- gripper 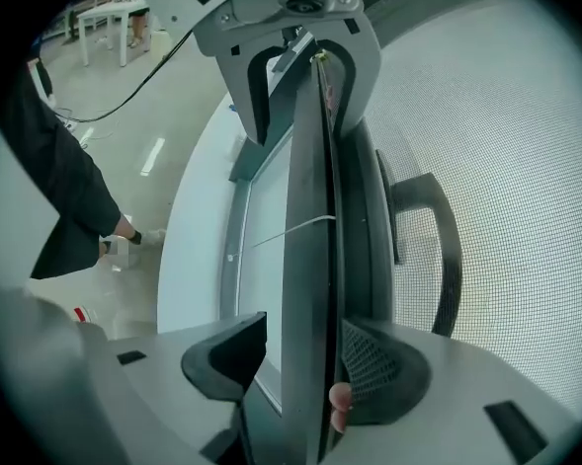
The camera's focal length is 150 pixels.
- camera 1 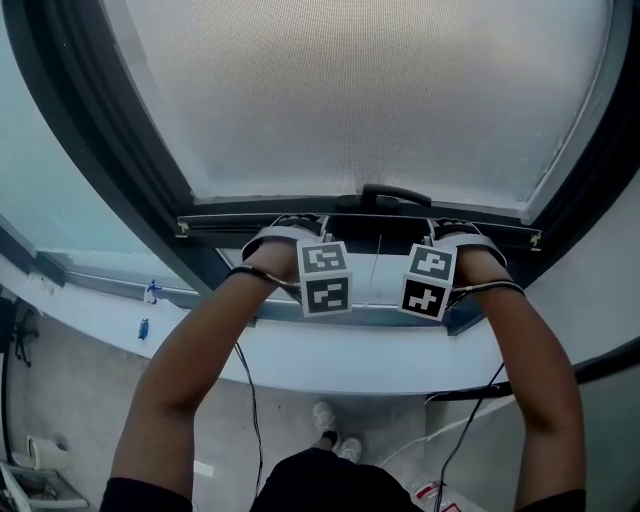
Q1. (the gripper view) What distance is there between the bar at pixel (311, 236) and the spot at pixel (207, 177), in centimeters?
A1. Somewhere around 82.4 centimetres.

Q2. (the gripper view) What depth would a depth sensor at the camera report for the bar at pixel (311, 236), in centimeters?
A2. The camera is 12.4 centimetres from the bar at pixel (311, 236).

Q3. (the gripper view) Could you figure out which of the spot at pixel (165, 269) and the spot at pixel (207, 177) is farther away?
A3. The spot at pixel (207, 177) is the more distant one.

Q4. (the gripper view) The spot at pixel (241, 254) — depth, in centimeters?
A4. Its depth is about 70.9 centimetres.

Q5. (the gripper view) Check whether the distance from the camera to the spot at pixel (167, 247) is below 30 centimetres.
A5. No.

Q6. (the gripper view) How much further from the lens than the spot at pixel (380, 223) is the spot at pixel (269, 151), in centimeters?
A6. Around 48.6 centimetres, I think.

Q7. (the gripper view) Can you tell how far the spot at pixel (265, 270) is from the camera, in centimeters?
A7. I'd estimate 52.0 centimetres.

